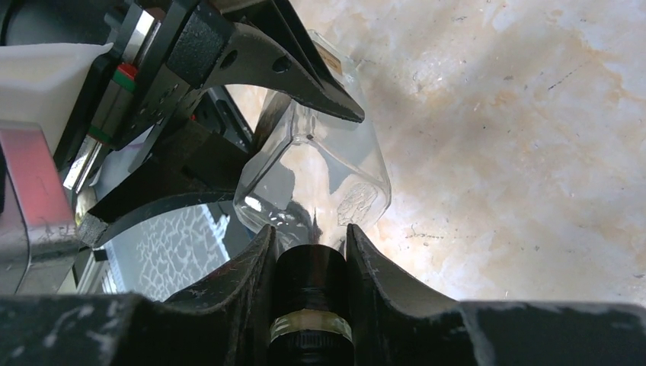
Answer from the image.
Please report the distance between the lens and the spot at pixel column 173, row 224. roughly 53.1 centimetres
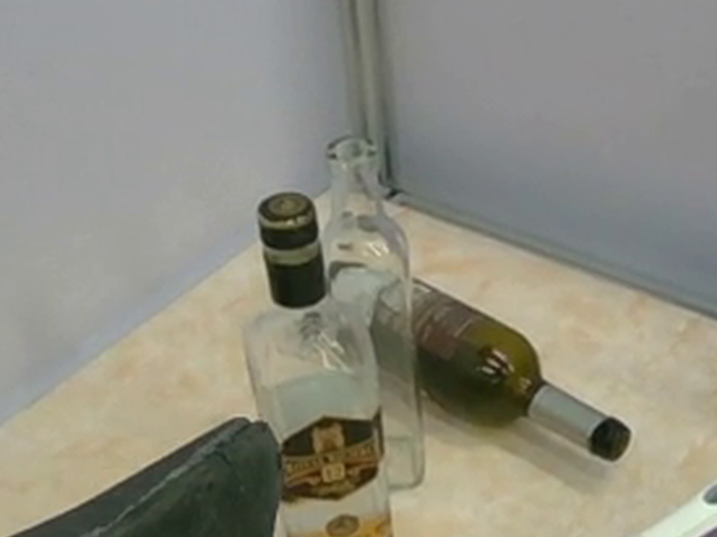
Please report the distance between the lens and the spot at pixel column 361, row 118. roughly 113.3 centimetres
